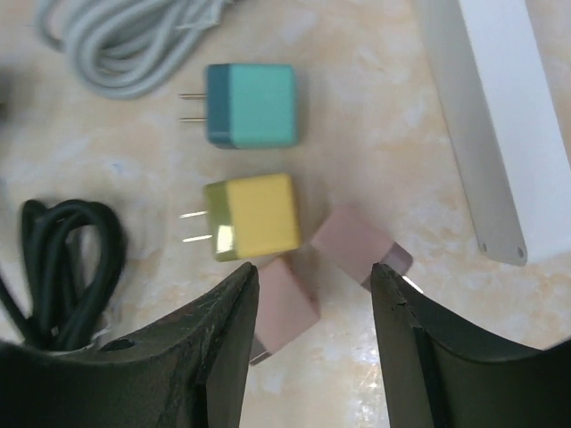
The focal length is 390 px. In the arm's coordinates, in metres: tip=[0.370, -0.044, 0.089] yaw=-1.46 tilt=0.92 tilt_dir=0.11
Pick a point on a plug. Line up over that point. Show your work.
Plug: at (252, 94)
Where the gripper would land: (318, 258)
Offset right in the image ≈ -0.034 m
Offset up in the image ≈ 0.084 m
Image right, in the arm's axes = (cos(yaw), sin(yaw)) = (cos(-1.46), sin(-1.46)) = (0.111, -0.994)
Image up, in the arm's axes = (-sin(yaw), cos(yaw)) = (0.994, 0.111)
Move = offset right × image right + offset up × image up = -0.034 × (0.111, -0.994) + 0.084 × (0.994, 0.111) = (0.080, 0.043) m
Target = tip + move = (0.370, -0.044) + (0.080, 0.043) = (0.450, -0.001) m
Length of the move = √(0.080² + 0.043²) = 0.091 m
Lined up before moving (within 0.02 m)? 0.091 ≥ 0.02, so no
